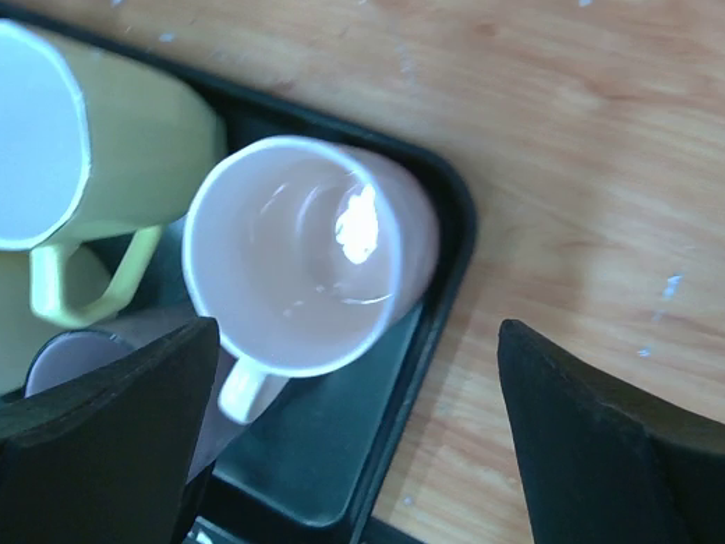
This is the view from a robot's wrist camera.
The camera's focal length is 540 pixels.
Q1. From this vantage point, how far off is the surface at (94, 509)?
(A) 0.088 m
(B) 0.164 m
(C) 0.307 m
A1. A

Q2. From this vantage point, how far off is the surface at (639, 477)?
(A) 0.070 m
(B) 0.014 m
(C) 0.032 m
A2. A

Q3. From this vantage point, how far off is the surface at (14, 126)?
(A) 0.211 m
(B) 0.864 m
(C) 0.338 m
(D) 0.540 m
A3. A

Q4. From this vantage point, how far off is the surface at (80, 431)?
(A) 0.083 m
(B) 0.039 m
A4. A

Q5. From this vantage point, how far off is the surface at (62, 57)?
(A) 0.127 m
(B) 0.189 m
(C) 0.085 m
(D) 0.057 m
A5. B

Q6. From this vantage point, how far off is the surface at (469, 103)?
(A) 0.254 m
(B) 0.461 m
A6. A

